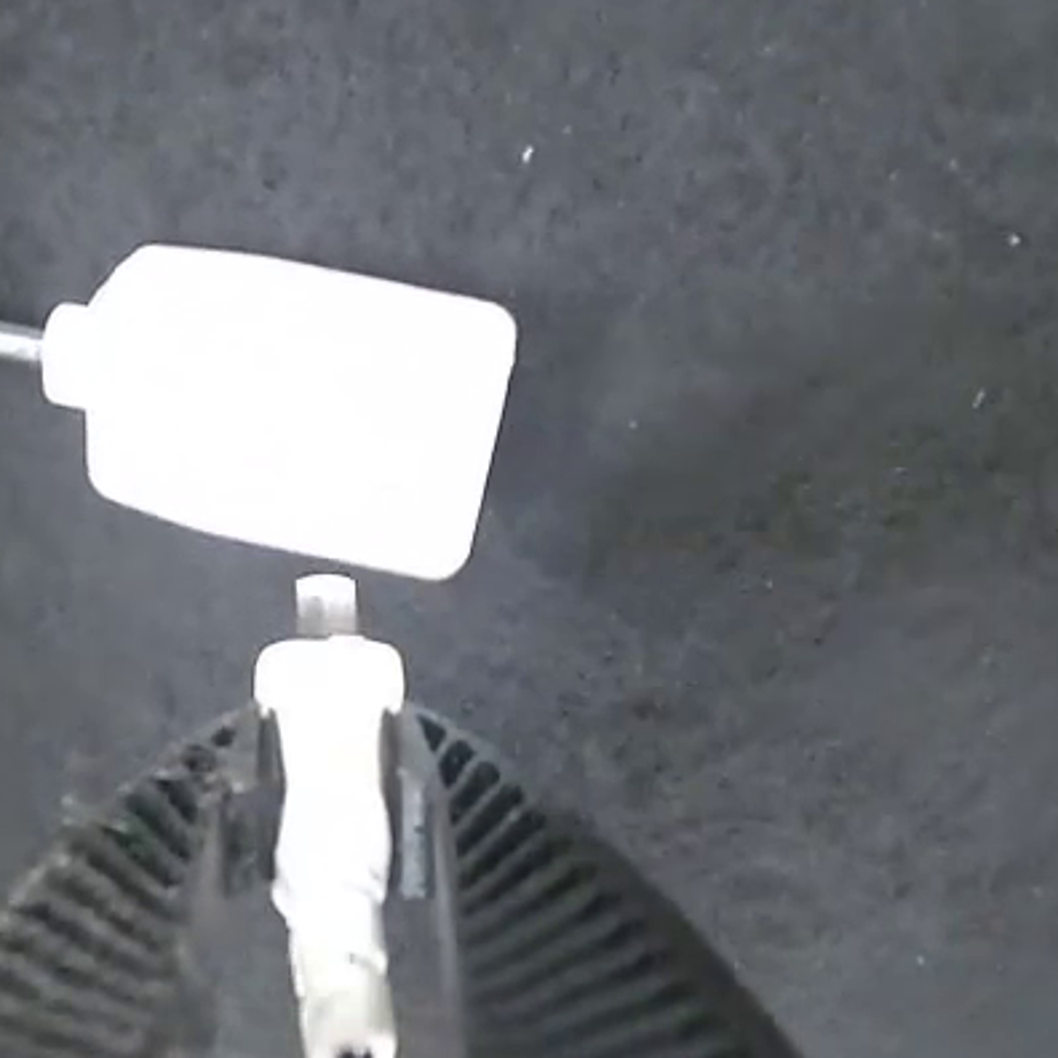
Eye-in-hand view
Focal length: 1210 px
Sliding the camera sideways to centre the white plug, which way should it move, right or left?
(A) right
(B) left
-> B
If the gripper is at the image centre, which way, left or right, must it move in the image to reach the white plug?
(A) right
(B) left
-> B
